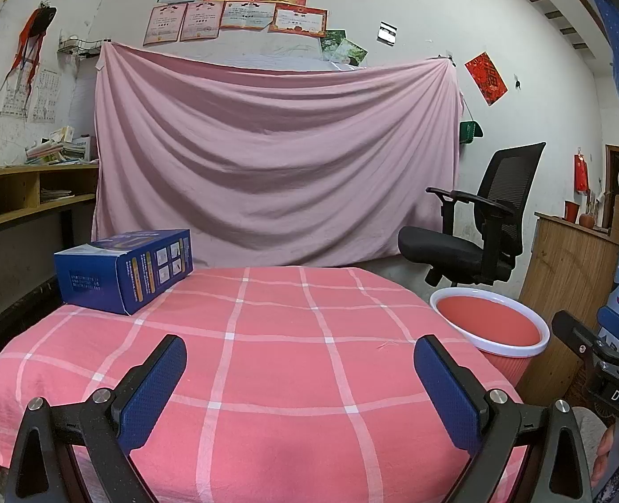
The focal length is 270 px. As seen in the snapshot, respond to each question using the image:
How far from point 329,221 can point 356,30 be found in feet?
3.485

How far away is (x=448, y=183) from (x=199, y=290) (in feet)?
4.499

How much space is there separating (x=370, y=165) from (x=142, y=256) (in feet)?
3.808

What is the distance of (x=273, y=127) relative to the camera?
44.23 inches

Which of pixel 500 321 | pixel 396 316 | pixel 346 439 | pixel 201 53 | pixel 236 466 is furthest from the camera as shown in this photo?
pixel 201 53

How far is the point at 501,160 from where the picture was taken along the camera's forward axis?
1000 millimetres

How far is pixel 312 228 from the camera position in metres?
1.248

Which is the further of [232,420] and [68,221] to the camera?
[68,221]

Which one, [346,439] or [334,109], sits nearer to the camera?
[346,439]

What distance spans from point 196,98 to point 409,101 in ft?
3.424

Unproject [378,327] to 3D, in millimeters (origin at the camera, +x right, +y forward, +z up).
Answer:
(87, 326, -94)

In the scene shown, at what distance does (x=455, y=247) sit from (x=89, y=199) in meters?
1.479

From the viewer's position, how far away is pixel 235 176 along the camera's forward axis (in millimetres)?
1115

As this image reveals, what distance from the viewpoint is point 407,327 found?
0.329m

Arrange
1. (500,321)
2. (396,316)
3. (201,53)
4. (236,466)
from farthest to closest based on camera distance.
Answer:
(201,53)
(500,321)
(396,316)
(236,466)

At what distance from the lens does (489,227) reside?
70.9 cm

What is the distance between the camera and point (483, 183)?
3.568 feet

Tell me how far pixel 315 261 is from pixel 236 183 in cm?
51.0

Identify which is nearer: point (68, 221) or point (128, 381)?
point (128, 381)

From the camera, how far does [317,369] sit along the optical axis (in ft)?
0.766

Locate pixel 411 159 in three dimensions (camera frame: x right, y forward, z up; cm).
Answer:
(51.8, 126.0, 46.5)

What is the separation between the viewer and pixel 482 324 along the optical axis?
54.3 cm

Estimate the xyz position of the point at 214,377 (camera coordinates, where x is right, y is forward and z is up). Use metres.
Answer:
(-0.080, 0.205, -0.107)
